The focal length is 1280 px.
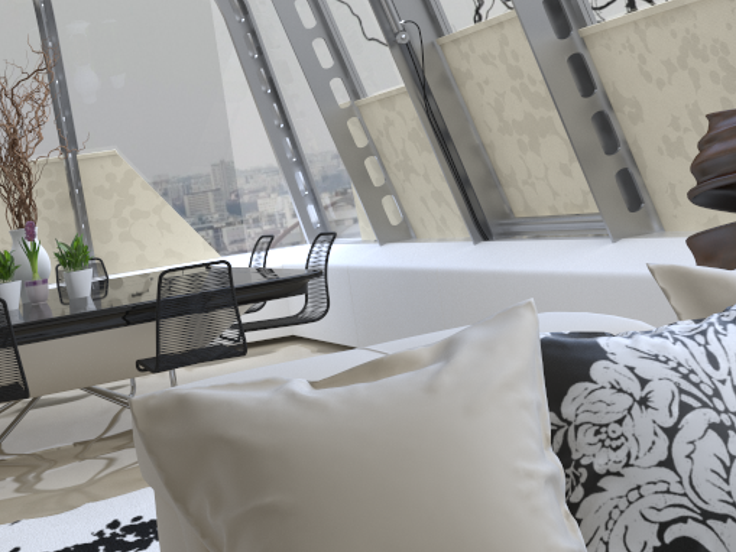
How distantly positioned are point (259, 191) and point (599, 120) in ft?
16.4

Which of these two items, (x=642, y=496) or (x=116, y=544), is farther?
(x=116, y=544)

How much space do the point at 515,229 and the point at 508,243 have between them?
21cm

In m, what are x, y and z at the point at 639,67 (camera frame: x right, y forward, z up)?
(1.20, 5.58, 0.92)

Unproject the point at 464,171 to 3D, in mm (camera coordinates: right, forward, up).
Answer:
(558, 7333, 603)

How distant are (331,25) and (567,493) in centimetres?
714

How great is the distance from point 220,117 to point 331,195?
3.63 ft

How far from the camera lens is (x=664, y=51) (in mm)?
5364

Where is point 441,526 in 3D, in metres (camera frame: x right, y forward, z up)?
(0.09, 1.63, -0.31)

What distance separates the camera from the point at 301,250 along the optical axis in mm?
10422

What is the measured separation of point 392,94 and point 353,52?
0.64 meters

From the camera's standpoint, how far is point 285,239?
35.5ft

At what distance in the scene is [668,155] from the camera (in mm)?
5707

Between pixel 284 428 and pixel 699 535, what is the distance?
574 millimetres

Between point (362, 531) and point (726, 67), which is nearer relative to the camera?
point (362, 531)

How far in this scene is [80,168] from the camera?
10.3 m

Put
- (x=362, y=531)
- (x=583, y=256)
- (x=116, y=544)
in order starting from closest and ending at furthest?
(x=362, y=531) < (x=116, y=544) < (x=583, y=256)

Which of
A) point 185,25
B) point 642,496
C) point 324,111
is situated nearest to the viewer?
point 642,496

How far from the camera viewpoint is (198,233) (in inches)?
420

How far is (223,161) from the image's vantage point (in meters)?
10.5

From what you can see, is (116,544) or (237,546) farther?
(116,544)

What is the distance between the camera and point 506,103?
6.83m

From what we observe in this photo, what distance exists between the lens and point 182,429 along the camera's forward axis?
5.93 ft
